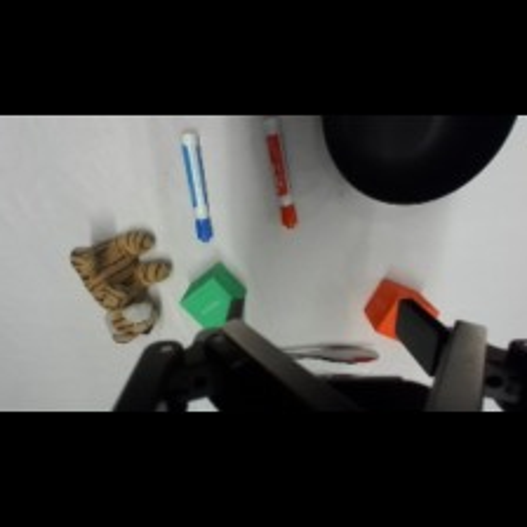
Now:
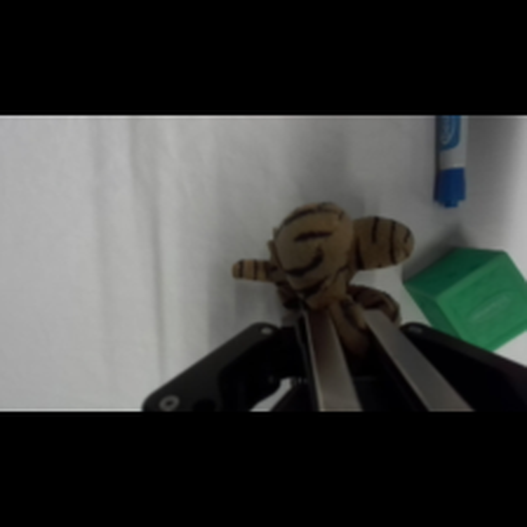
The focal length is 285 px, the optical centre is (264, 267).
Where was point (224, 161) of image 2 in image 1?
[59, 211]
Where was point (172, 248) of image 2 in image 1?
[40, 266]
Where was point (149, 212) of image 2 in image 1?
[18, 245]
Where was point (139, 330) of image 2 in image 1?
[33, 316]
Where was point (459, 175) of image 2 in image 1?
[207, 222]
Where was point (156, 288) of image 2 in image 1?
[36, 291]
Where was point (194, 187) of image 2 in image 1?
[43, 228]
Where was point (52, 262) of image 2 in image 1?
out of view
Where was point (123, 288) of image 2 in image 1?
[15, 291]
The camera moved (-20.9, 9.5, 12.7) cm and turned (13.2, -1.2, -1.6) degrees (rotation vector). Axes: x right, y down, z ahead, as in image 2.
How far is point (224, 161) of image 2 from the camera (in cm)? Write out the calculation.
Match in image 1: (59, 211)
Lens distortion: small
With the camera's turn undone = (59, 211) rotated by (-13.2, 1.2, 1.6) degrees = (73, 272)
Disparity in x = 73 - 224 = -151 px
Pixels from centre = 73 - 264 = -191 px
Depth = (focal length * move right - pixels from centre * move ahead) / disparity = (285 * (-20.9) - (-191) * 12.7) / (-151) = (-5956.5 - (-2425.7)) / (-151) = -3530.8 / (-151) = 23.4 cm
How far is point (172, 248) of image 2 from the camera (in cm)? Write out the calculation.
Match in image 1: (40, 266)
Lens distortion: small
With the camera's turn undone = (40, 266) rotated by (-13.2, 1.2, 1.6) degrees = (44, 326)
Disparity in x = 44 - 172 = -128 px
Pixels from centre = 44 - 264 = -220 px
Depth = (focal length * move right - pixels from centre * move ahead) / disparity = (285 * (-20.9) - (-220) * 12.7) / (-128) = (-5956.5 - (-2794)) / (-128) = -3162.5 / (-128) = 24.7 cm
